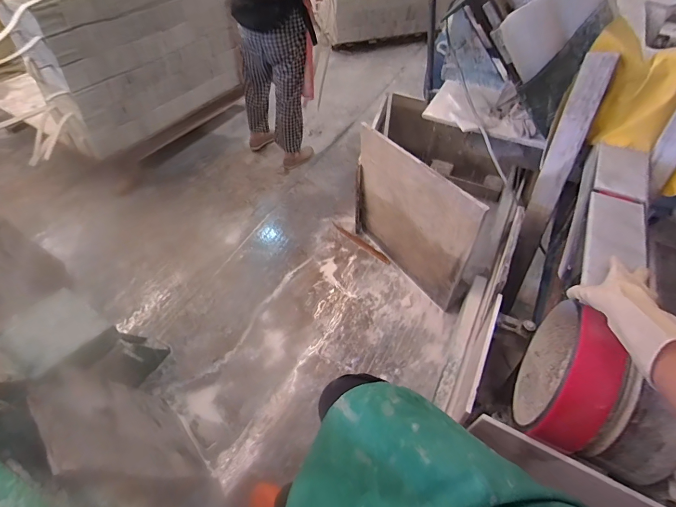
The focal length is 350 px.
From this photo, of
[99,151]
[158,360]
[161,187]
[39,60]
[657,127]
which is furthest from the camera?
[161,187]

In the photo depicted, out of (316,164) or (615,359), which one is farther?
(316,164)

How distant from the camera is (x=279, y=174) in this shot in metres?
1.938

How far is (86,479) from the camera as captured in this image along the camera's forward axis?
2.245 ft

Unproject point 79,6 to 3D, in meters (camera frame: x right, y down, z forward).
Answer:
(-0.970, -0.927, 1.325)

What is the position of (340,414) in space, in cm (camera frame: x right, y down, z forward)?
(0.4, 25.4, 55.7)

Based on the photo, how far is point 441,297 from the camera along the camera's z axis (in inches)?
55.68

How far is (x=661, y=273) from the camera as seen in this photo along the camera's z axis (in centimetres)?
141.6

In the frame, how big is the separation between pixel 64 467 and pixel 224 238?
114.7cm

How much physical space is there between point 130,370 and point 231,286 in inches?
21.68

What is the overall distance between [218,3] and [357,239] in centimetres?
133.6

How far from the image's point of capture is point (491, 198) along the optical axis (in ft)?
5.964

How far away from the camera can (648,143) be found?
80.5 cm

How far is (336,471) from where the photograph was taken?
574 millimetres

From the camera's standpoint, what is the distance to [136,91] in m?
1.616

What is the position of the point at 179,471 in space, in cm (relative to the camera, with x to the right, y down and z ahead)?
(-44.0, 60.7, 98.2)

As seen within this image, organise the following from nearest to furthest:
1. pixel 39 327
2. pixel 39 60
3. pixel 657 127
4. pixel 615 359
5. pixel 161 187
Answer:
pixel 615 359, pixel 657 127, pixel 39 327, pixel 39 60, pixel 161 187

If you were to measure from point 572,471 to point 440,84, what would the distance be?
117.1 cm

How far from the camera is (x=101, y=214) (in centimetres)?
175.3

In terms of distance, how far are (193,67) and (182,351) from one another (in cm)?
139.7

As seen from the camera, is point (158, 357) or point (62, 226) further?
point (62, 226)

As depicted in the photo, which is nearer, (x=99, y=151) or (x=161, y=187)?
(x=99, y=151)

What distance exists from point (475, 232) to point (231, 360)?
0.996m
